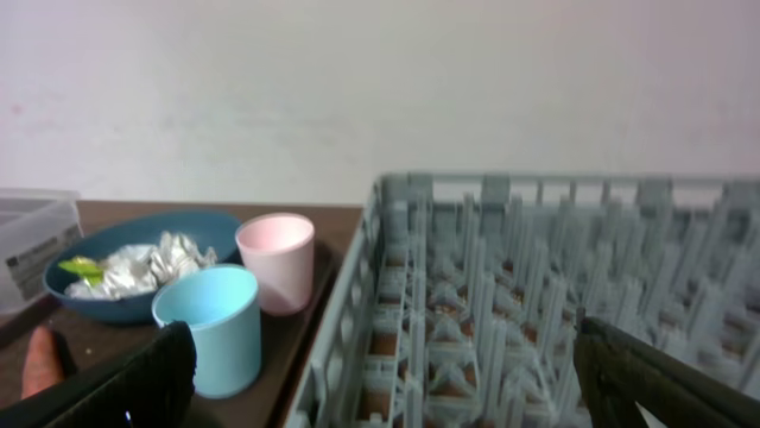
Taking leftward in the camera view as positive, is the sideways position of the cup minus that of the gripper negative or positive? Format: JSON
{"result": "positive"}
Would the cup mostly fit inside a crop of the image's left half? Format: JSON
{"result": "yes"}
